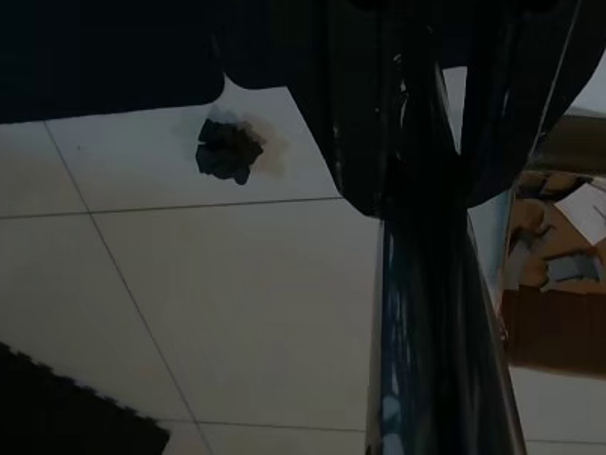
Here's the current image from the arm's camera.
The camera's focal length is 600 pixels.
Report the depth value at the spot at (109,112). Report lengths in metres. approx. 0.842 metres
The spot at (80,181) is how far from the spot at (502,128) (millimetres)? approx. 908 millimetres
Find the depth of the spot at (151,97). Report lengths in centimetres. approx. 81.0 centimetres
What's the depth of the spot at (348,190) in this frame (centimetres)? approx. 9.4 centimetres
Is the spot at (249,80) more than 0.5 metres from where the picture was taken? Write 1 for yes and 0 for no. 1
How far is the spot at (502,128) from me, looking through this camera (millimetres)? approx. 86 millimetres
